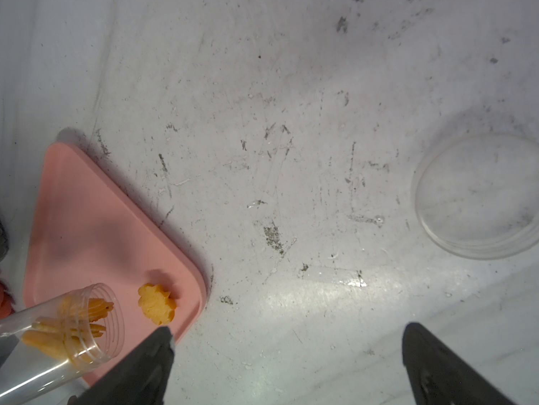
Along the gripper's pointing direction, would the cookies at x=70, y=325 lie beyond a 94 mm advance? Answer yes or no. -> no
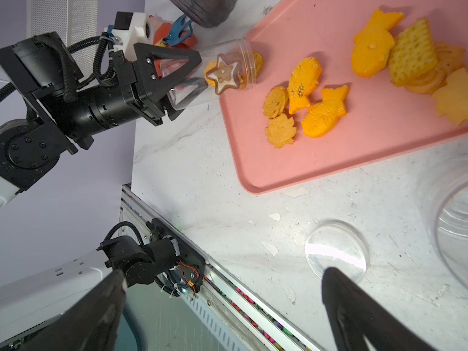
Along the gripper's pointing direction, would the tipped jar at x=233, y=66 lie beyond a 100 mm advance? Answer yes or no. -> yes
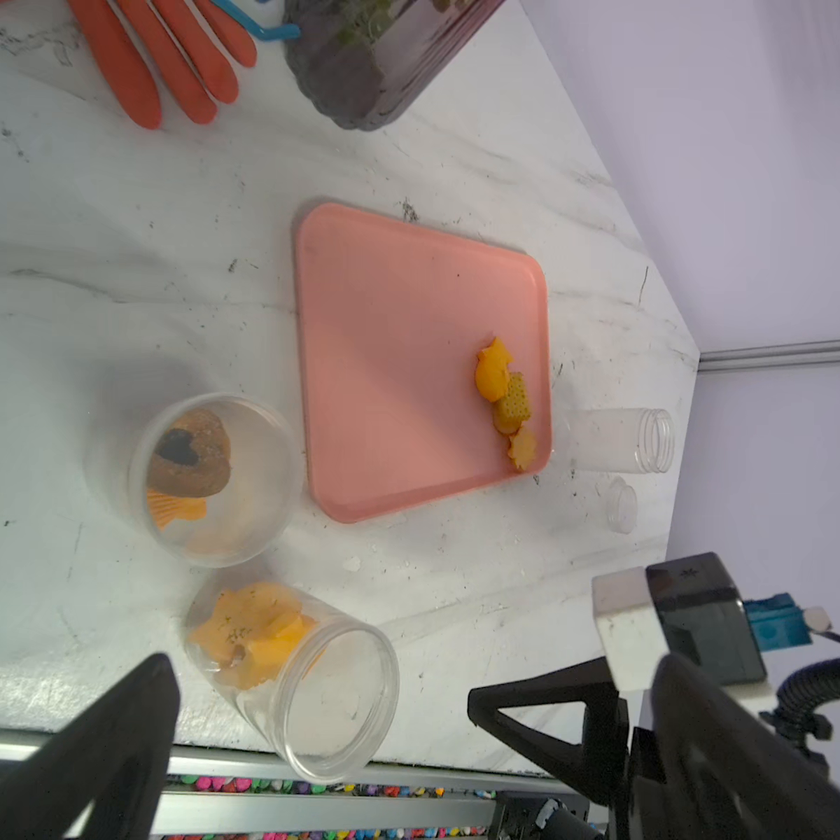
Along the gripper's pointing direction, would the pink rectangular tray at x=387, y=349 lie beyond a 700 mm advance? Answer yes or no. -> no
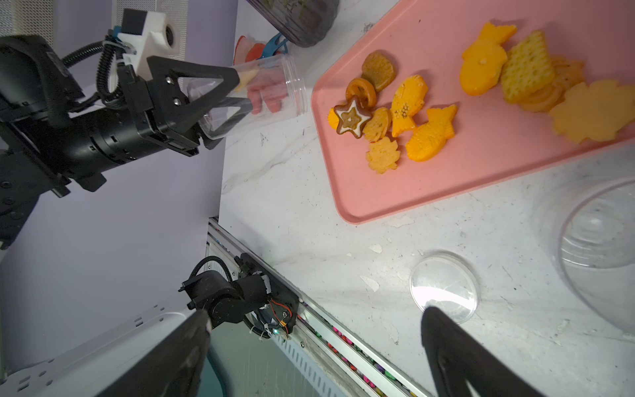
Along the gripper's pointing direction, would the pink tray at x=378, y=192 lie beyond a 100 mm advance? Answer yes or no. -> yes
